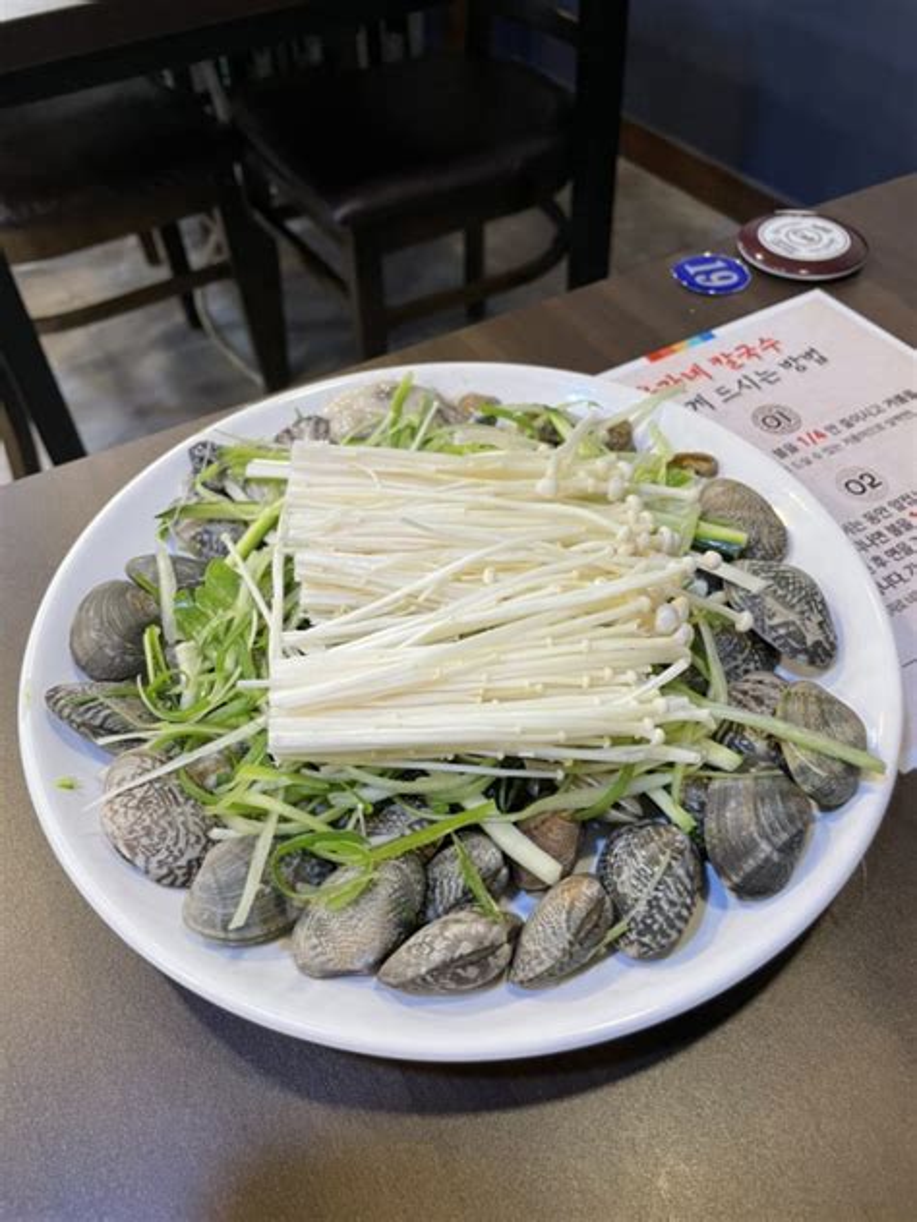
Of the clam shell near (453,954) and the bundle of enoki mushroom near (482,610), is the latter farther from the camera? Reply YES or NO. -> YES
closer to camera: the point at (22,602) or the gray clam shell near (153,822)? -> gray clam shell near (153,822)
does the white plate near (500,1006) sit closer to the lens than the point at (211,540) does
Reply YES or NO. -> YES
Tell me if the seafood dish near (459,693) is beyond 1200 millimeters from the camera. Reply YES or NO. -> NO
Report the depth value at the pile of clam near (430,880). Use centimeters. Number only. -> 47
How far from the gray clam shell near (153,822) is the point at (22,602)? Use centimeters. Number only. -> 17
